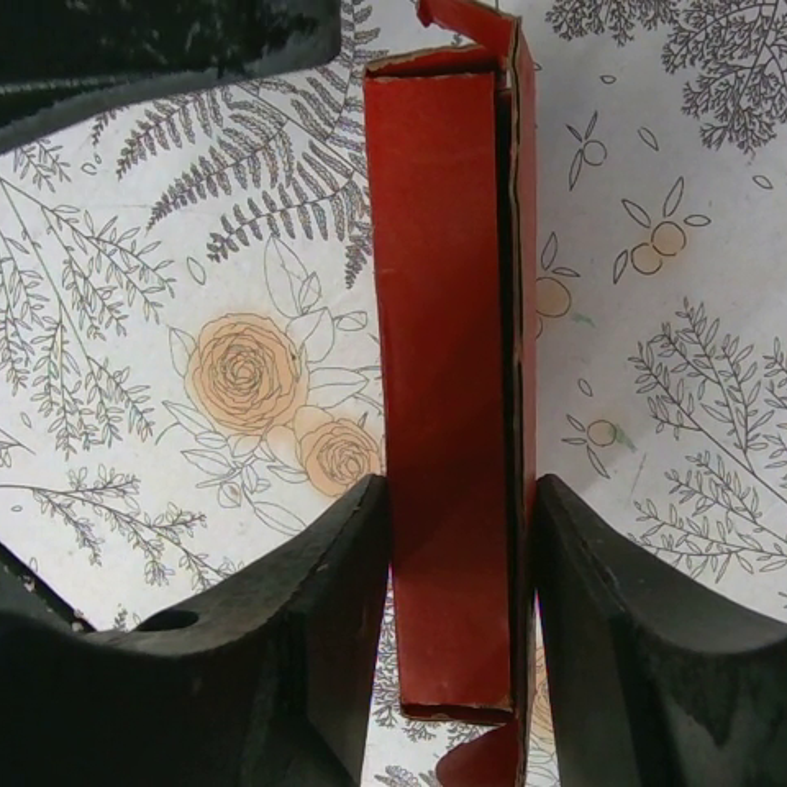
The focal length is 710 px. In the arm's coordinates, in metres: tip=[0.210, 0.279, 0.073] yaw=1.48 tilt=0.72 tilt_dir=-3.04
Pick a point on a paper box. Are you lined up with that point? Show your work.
Paper box: at (450, 97)
Where the gripper would land if it went straight down: (460, 488)
Offset right in the picture: about 0.002 m
Offset up in the picture: about 0.074 m
Picture right, in the arm's axes = (cos(yaw), sin(yaw)) = (cos(1.48), sin(1.48)) = (0.091, 0.996)
Picture up, in the arm's axes = (-sin(yaw), cos(yaw)) = (-0.996, 0.091)
Move = offset right * picture right + offset up * picture up = 0.002 * (0.091, 0.996) + 0.074 * (-0.996, 0.091) = (-0.074, 0.009) m
New position = tip + move = (0.210, 0.279) + (-0.074, 0.009) = (0.136, 0.288) m
Distance to move = sqrt((-0.074)^2 + 0.009^2) = 0.075 m
Lined up (within 0.02 m)? 0.075 >= 0.02, so no
